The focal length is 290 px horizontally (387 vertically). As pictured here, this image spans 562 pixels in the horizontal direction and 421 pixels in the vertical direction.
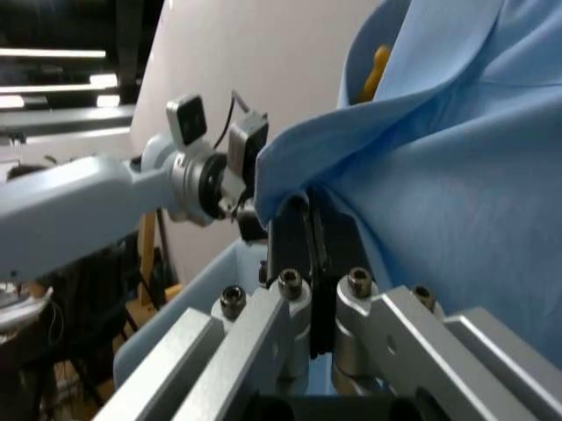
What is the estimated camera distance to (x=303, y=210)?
13.6 centimetres

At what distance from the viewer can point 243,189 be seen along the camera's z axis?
347 millimetres

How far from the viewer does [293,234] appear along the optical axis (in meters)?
0.122

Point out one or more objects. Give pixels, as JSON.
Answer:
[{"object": "hanger", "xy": [378, 74]}]

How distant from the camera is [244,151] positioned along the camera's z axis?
0.334 meters

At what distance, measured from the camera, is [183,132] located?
37.4 cm

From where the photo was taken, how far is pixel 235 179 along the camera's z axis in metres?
0.352

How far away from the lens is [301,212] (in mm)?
135
